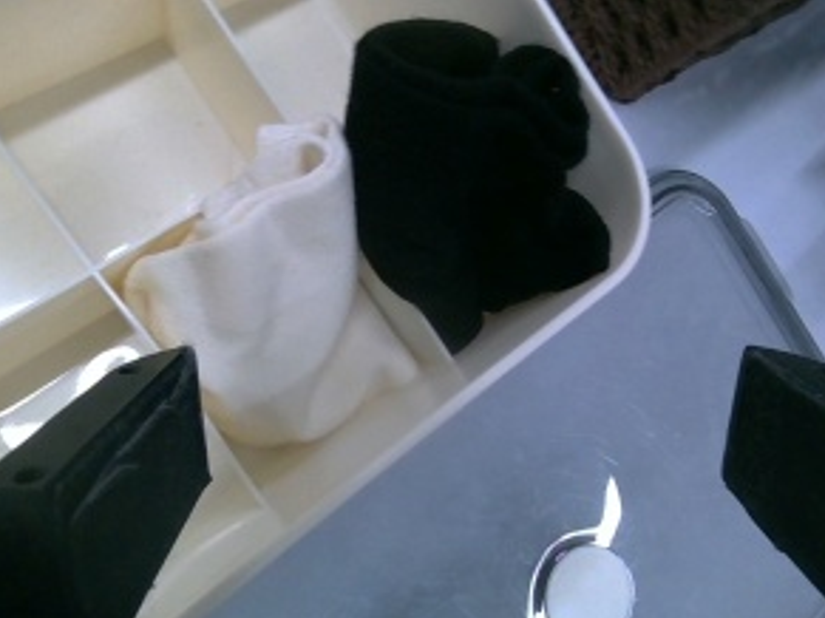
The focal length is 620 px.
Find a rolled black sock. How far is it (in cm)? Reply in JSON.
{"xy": [469, 168], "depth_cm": 13.3}
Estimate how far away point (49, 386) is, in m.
0.168
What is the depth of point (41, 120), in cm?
17.3
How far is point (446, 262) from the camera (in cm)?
15.1
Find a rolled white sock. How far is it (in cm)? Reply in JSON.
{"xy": [270, 324], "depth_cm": 13.7}
